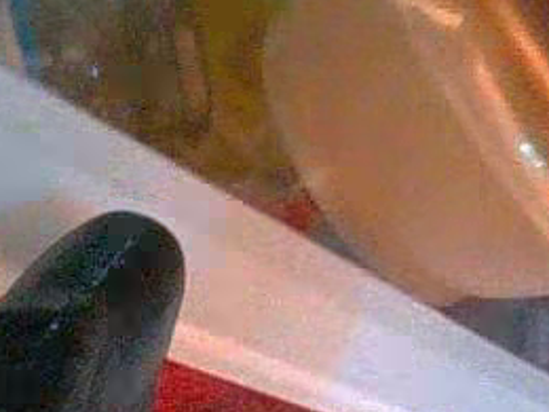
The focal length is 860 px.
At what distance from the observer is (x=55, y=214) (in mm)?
109

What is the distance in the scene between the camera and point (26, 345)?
0.238ft

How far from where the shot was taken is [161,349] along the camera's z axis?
0.314ft

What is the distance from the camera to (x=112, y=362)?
0.077 metres
